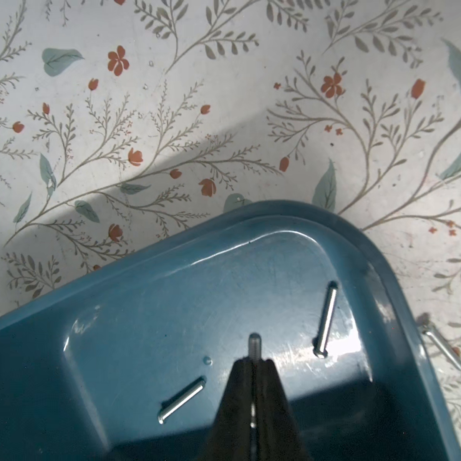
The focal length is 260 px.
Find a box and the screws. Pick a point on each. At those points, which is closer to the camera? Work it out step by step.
Box: at (146, 310), depth ≈ 19.3 cm
Screws: at (326, 319), depth ≈ 17.0 cm
Compare the depths: 17.0 < 19.3
Closer to the camera: screws
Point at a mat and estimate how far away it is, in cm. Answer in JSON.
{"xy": [178, 79], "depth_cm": 17.6}
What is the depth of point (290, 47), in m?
0.162
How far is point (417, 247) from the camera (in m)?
0.159
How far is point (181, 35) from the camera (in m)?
0.172
